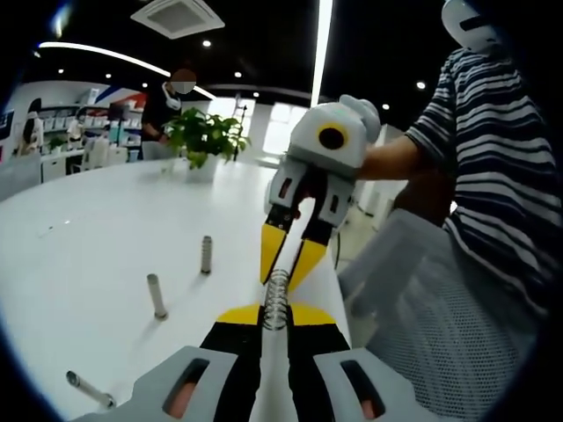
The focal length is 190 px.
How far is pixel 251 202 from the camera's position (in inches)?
24.76

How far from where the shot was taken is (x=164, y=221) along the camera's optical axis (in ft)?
1.181

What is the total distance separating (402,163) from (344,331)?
0.291 m

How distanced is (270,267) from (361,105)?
0.176 metres

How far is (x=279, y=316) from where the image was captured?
4.04 inches

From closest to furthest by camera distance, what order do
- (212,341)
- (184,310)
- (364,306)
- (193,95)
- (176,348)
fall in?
(212,341) → (176,348) → (184,310) → (364,306) → (193,95)

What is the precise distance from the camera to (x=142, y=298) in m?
0.165

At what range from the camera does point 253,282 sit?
0.257 m

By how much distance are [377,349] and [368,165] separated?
0.269 metres

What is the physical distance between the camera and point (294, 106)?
4434 millimetres

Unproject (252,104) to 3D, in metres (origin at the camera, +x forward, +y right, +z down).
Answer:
(4.406, -0.704, -3.137)

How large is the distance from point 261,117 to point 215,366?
17.370ft

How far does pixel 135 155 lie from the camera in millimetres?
3455

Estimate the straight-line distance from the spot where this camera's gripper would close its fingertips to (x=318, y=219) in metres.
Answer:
0.082

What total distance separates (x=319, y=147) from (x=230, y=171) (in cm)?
111.3

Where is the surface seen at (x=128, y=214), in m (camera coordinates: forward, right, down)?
(0.334, -0.350, -0.008)

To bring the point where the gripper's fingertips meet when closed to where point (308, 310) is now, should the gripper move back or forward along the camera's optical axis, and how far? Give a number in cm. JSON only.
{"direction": "back", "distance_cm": 2.2}

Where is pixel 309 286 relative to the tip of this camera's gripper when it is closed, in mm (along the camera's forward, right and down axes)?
(158, 44, 46)

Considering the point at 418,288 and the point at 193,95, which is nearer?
the point at 418,288

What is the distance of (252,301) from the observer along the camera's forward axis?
221mm

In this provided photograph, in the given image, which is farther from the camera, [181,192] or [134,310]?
[181,192]

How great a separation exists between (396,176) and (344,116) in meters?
0.219

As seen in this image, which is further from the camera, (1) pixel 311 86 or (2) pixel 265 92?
(2) pixel 265 92

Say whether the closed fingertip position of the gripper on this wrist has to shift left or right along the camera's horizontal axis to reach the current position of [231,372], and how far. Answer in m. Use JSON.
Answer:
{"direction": "left", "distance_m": 0.019}

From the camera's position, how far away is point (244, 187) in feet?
2.682

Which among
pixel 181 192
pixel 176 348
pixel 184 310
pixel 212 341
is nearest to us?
pixel 212 341

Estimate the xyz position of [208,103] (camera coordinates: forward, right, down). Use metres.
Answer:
(4.333, -2.018, -3.297)
